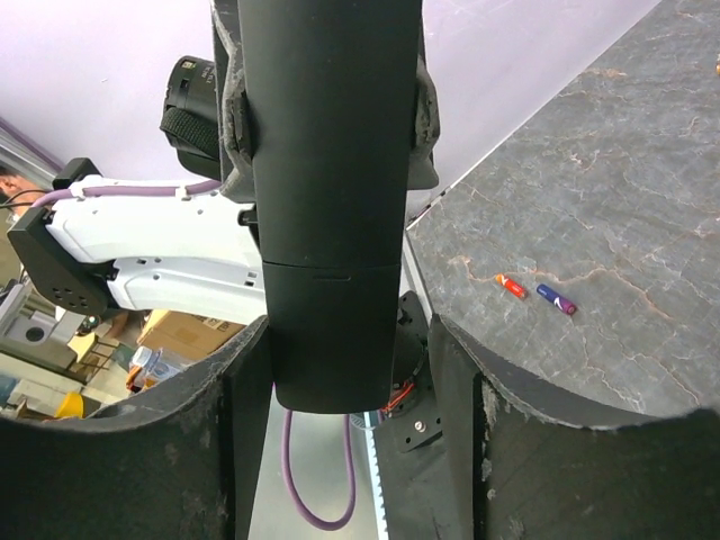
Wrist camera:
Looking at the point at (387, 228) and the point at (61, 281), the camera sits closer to the point at (387, 228).
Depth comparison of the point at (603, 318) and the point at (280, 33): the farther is the point at (603, 318).
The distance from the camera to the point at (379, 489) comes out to forty-four centimetres.
